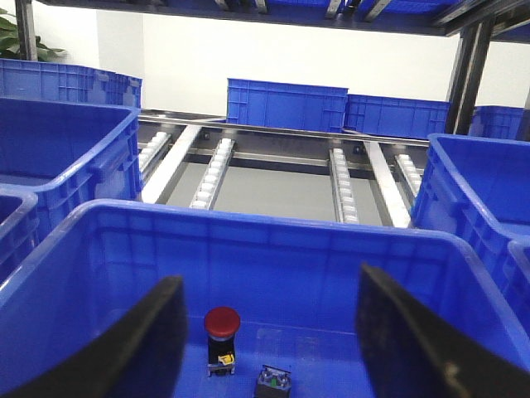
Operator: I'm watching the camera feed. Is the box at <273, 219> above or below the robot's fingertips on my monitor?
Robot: In the picture, the box at <273, 219> is above the robot's fingertips.
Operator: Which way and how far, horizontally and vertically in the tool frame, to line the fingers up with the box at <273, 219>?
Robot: Go 10 mm right and 116 mm down.
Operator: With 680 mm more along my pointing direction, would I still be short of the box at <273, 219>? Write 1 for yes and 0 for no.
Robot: 0
